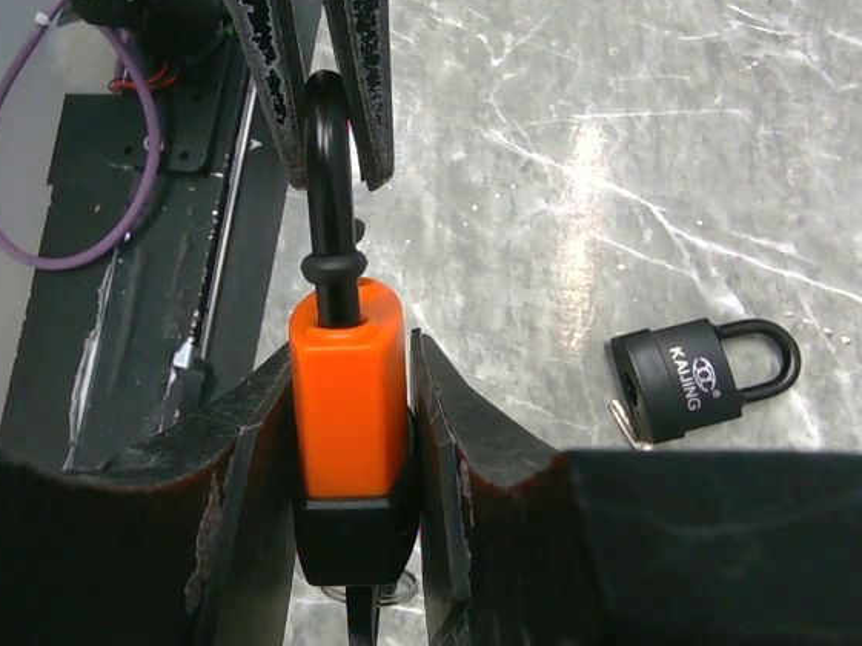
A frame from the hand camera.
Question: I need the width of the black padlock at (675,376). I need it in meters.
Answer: Approximately 0.05 m.

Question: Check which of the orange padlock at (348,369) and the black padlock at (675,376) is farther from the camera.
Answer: I'd go with the black padlock.

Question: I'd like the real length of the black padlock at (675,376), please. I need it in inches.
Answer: I make the black padlock at (675,376) about 4 in.

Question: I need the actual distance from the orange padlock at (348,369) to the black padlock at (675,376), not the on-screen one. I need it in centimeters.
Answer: About 26 cm, straight-line.

